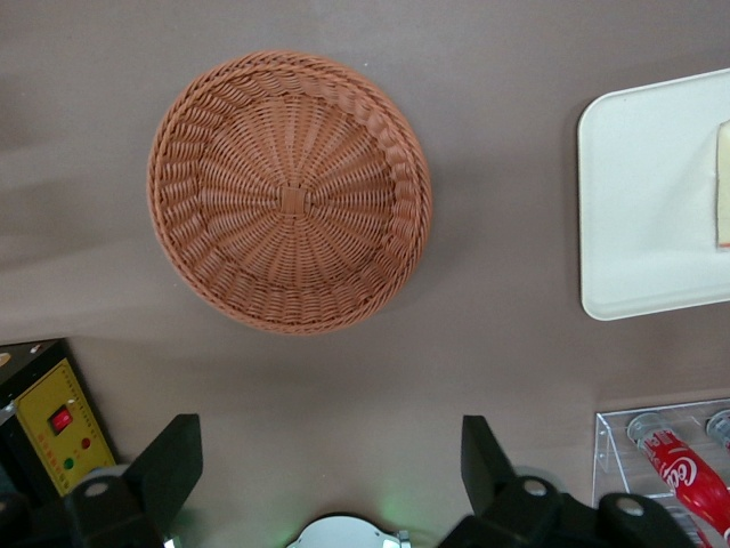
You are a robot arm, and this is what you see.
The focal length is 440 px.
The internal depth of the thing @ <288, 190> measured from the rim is 49 millimeters.
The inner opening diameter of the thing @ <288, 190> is 272 millimeters.
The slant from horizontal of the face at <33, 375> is 89°.
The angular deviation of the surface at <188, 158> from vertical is 33°.
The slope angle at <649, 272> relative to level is 0°.
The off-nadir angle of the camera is 22°.
